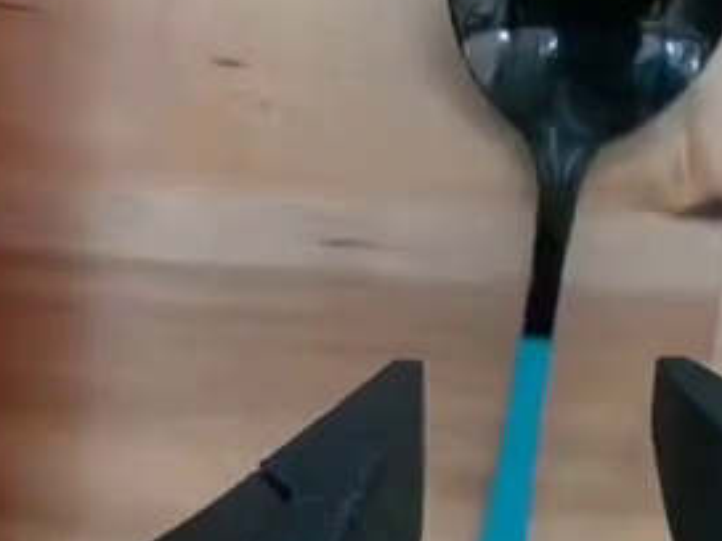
Input: Estimate how far from the lens pixel (51,80) is. (Unit: inches)
Output: about 5.7 in
Input: Give me the depth of pixel (593,499). (Unit: inches)
Output: about 5.7 in
Input: Pixel (293,287) is how far from the camera in inches?
Output: about 5.7 in
Input: depth of pixel (306,131)
(Unit: inches)
Output: about 5.5 in
Input: Distance of pixel (203,303) from camera < 9 in? (yes/no)
Output: yes
